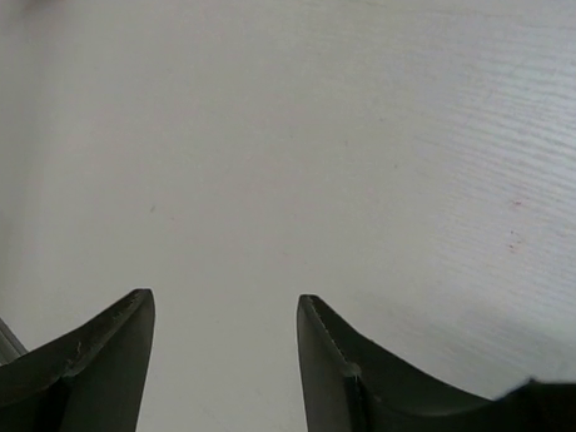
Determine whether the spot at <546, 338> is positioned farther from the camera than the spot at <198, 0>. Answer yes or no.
no
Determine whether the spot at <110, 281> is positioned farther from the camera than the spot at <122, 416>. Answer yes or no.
yes
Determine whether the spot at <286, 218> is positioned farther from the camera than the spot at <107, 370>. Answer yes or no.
yes
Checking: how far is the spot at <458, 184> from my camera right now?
27cm
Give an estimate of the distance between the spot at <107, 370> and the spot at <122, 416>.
2cm
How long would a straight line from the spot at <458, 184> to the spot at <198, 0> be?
27cm
